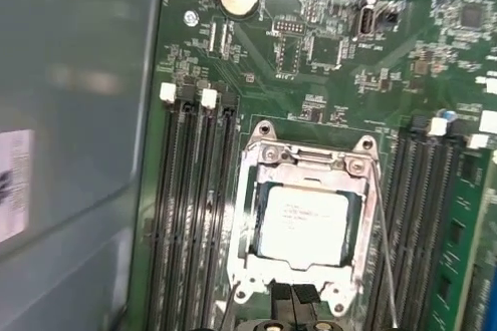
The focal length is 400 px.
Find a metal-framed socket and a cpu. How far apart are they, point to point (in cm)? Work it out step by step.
Metal-framed socket: at (256, 166), depth ≈ 21.7 cm
Cpu: at (308, 225), depth ≈ 21.5 cm
Difference across the image ≈ 4.2 cm
Depth difference = 21.7 - 21.5 = 0.2 cm
Distance = √(difference across the image² + depth difference²) = √(4.2² + 0.2²) = 4.2 cm
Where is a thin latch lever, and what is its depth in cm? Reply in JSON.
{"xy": [384, 235], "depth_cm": 22.1}
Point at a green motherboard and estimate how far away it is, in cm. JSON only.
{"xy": [320, 53], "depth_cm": 21.3}
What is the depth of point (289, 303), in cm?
13.7
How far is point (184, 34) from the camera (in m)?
0.21
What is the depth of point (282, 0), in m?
0.21
